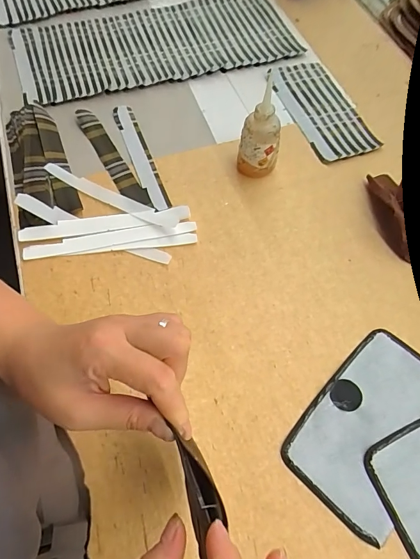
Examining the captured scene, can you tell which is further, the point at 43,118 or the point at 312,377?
the point at 43,118

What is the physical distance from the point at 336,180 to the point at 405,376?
31.9 cm

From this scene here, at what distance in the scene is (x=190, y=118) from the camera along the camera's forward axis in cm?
66.0

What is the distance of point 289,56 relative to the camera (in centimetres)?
71.5

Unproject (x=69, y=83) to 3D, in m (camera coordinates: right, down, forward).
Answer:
(-0.281, -0.393, 0.718)

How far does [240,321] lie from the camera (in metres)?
0.498

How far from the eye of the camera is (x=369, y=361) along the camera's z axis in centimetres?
46.7

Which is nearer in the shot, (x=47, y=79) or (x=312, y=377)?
(x=312, y=377)

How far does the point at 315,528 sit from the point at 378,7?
0.976 m

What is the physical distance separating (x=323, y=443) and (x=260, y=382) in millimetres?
100

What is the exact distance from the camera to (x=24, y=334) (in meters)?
0.218

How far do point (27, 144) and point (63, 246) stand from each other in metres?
0.225

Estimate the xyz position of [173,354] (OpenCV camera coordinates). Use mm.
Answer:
(-20, 40, 194)

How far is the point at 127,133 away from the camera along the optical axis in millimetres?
661

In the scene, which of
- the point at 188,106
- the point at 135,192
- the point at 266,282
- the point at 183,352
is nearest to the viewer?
the point at 183,352

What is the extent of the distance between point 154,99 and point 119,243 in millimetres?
334

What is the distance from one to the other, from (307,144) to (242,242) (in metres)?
0.227

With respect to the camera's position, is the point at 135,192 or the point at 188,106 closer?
the point at 135,192

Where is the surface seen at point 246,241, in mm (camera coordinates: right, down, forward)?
(57, -59, 551)

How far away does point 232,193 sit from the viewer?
0.590 metres

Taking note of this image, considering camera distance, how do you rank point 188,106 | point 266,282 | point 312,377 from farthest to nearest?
1. point 188,106
2. point 266,282
3. point 312,377

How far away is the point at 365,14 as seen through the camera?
770 millimetres

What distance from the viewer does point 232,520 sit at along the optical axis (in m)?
0.394
